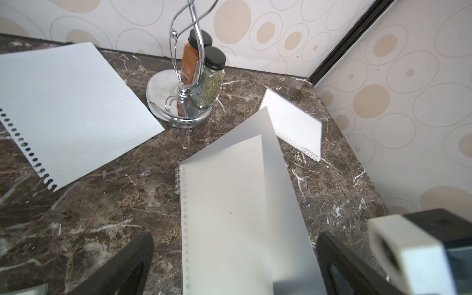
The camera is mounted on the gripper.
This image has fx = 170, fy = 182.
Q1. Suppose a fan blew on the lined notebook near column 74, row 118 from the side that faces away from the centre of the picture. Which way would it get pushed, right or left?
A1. right

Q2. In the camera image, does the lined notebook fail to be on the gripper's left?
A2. no

